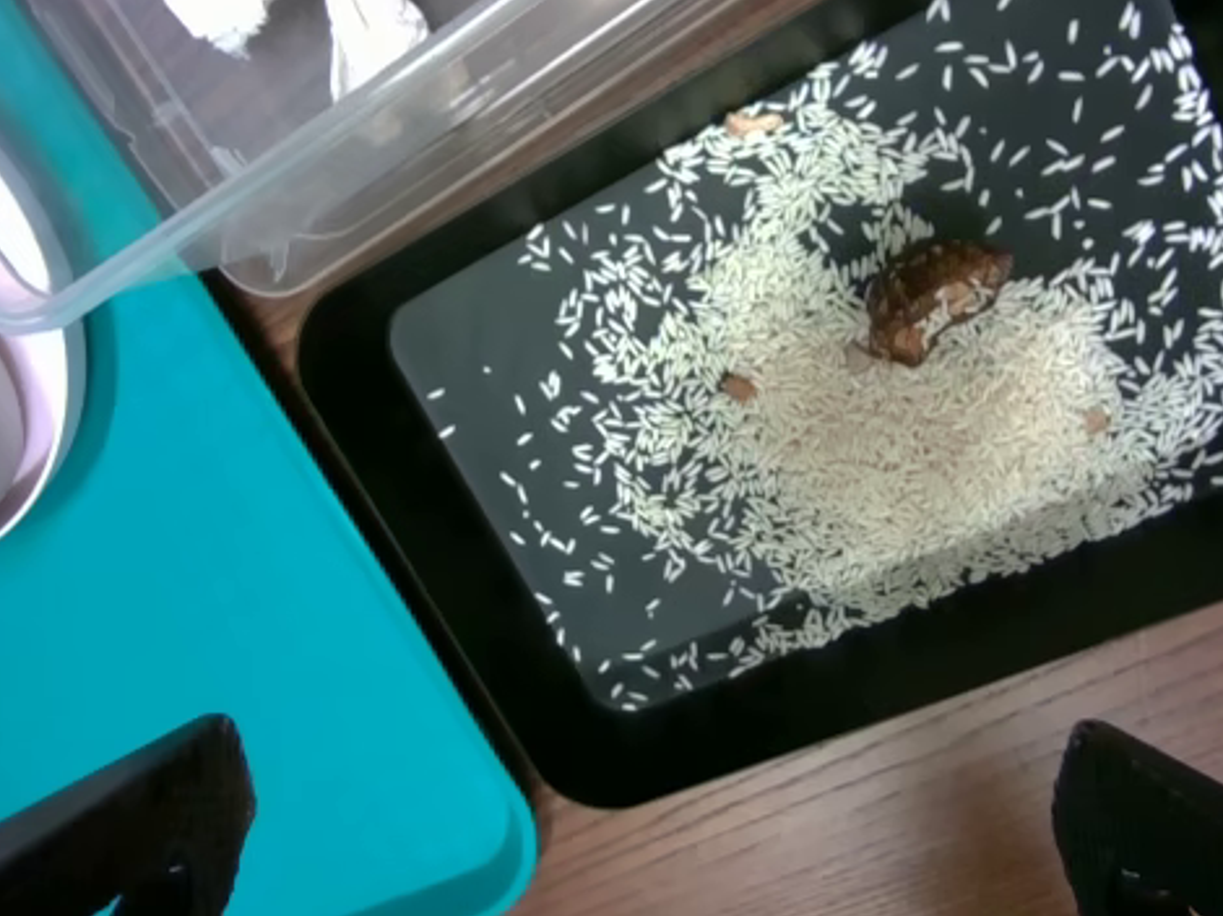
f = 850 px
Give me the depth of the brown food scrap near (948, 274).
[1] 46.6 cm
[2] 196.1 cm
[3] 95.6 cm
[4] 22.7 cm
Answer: [4] 22.7 cm
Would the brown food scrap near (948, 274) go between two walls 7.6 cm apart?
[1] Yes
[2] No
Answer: [1] Yes
